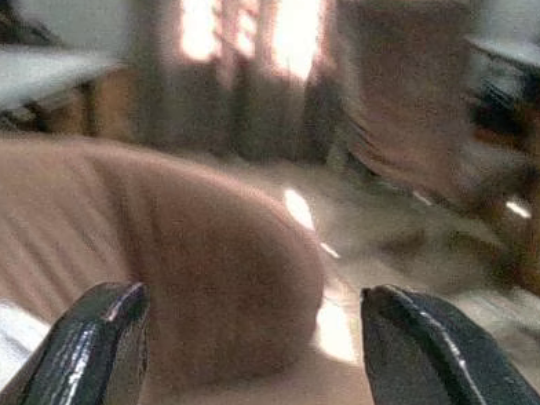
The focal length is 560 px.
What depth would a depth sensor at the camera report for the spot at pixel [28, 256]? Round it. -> approx. 54 cm
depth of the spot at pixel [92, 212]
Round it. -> approx. 64 cm
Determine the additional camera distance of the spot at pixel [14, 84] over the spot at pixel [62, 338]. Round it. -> approx. 85 cm
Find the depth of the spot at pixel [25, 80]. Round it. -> approx. 94 cm
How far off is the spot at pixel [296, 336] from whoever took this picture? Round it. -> approx. 80 cm
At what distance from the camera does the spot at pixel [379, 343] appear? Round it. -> approx. 10 cm
